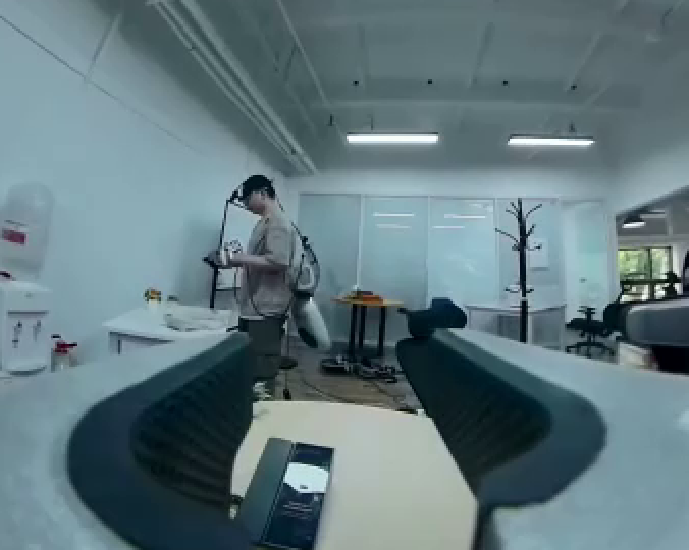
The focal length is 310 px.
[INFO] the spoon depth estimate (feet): No spoon in this image.
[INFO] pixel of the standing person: (x=272, y=284)
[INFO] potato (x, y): Not visible.
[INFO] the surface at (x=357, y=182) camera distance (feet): 16
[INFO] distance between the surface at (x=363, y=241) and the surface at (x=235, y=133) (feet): 8
